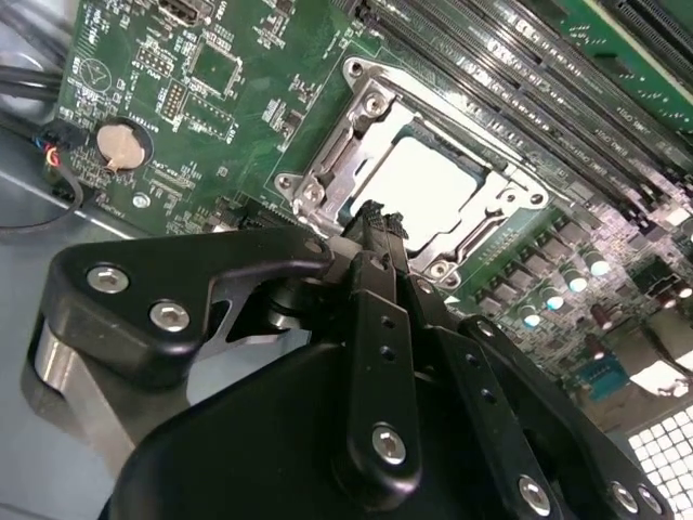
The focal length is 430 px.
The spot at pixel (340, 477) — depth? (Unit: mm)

61 mm

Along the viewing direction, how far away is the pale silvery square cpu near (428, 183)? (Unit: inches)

7 in

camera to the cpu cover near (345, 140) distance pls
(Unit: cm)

17 cm

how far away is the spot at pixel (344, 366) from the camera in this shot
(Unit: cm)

8 cm

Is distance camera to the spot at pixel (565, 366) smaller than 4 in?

no

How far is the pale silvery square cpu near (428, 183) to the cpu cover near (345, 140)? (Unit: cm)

4 cm

